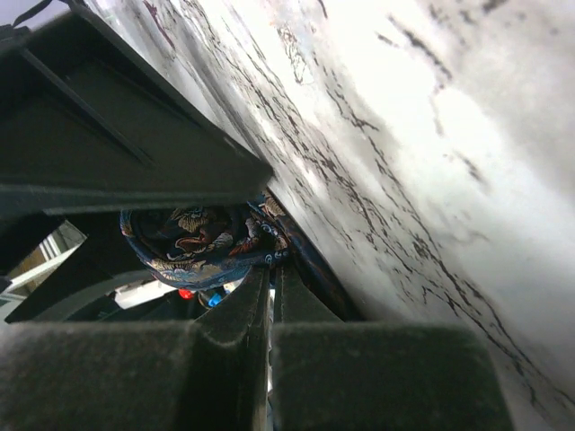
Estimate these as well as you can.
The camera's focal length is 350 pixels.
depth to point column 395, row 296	3.3 inches.
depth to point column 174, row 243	5.3 inches.
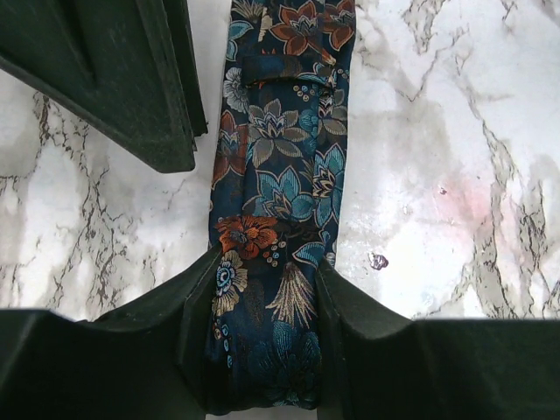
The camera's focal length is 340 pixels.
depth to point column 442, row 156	6.8 inches.
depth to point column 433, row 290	6.1 inches.
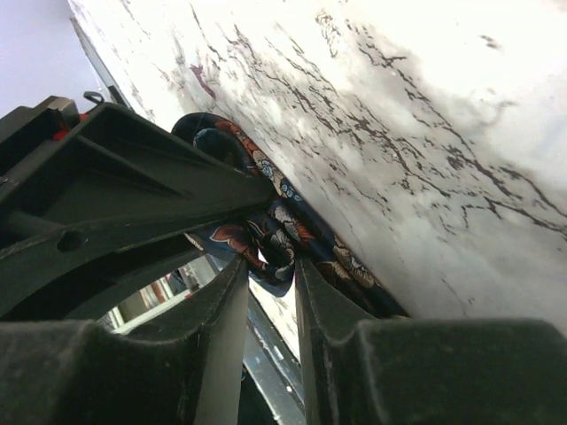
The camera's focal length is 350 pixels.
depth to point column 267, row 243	5.7 inches.
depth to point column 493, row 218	2.7 inches.
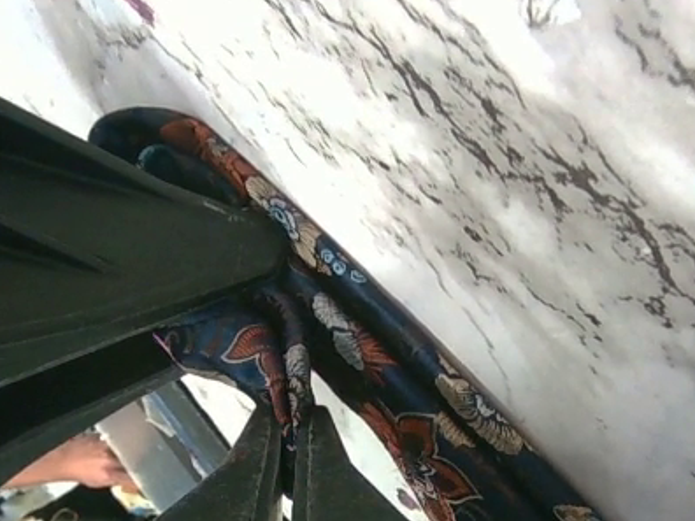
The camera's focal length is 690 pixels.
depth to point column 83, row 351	5.2 inches.
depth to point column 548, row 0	3.1 inches.
